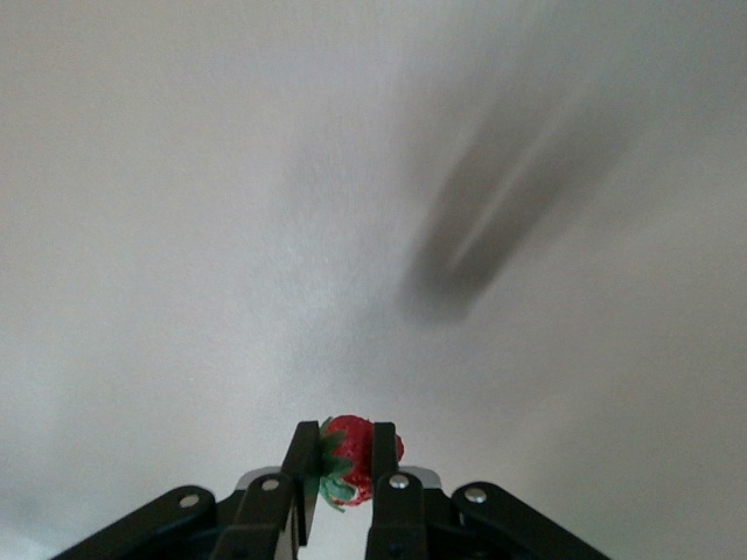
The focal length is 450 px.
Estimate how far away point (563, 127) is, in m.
0.167
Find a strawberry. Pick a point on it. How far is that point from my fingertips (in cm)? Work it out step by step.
Where the fingertips would meet: at (346, 446), depth ≈ 16.4 cm
Strawberry: at (346, 434), depth ≈ 17.2 cm
Ahead = object depth - fingertip depth = 17.2 - 16.4 = 0.8 cm
Right of the fingertips ≈ -0.1 cm
Down from the fingertips ≈ -0.1 cm
Distance = sqrt(ahead^2 + right^2 + down^2) = sqrt(0.8^2 + (-0.1)^2 + (-0.1)^2) = 0.8 cm
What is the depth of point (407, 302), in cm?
21.8
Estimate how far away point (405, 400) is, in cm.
24.8
